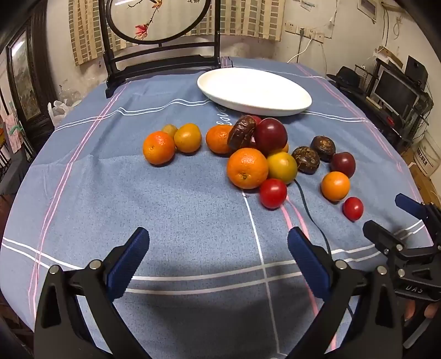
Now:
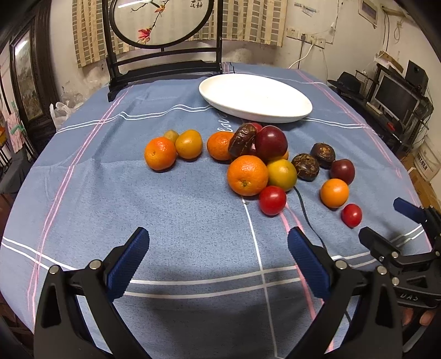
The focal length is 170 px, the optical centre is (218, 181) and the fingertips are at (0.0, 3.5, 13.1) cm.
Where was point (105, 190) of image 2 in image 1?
[103, 186]
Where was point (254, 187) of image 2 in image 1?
[254, 180]
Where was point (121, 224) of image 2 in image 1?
[120, 220]
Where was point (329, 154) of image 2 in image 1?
[329, 147]
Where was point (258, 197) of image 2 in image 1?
[258, 190]
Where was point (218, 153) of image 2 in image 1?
[217, 147]
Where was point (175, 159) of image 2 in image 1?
[174, 153]
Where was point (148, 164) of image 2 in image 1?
[146, 159]
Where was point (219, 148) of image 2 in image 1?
[218, 142]
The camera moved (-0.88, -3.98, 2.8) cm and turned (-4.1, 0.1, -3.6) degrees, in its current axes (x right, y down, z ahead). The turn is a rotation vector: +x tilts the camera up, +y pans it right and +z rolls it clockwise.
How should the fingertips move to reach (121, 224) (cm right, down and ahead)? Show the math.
Match in image 1: (120, 220)
Lens distortion: too large to triangulate
Depth by eye ≈ 16.5 cm
Right of the camera ≈ -10.9 cm
Down from the camera ≈ 4.8 cm
Offset = (right, down, depth) − fingertips = (-10.9, 4.8, 16.5) − (0.0, 3.5, 13.1) = (-10.9, 1.3, 3.4) cm
Between the fingers? no
